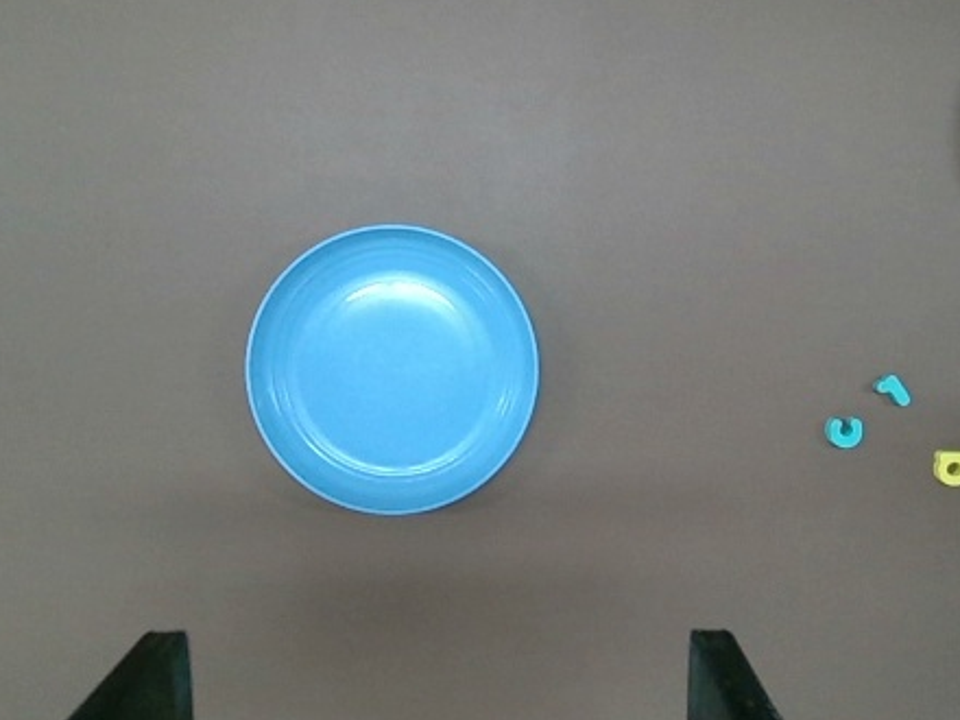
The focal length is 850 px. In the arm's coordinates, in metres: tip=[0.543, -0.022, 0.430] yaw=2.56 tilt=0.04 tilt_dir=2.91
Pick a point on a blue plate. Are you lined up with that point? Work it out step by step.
Blue plate: pixel (396, 367)
Where the gripper would land: (457, 372)
Gap right in the picture ≈ -0.044 m
Gap up in the picture ≈ 0.005 m
Picture right, in the arm's axes = (cos(yaw), sin(yaw)) = (cos(2.56), sin(2.56)) = (-0.836, 0.549)
Picture up, in the arm's axes = (-sin(yaw), cos(yaw)) = (-0.549, -0.836)
Move = gap right * picture right + gap up * picture up = -0.044 * (-0.836, 0.549) + 0.005 * (-0.549, -0.836) = (0.034, -0.028) m
New position = tip + move = (0.543, -0.022) + (0.034, -0.028) = (0.577, -0.050) m
Length of the move = sqrt(0.034^2 + (-0.028)^2) = 0.044 m
Lined up (within 0.02 m)? 0.044 >= 0.02, so no
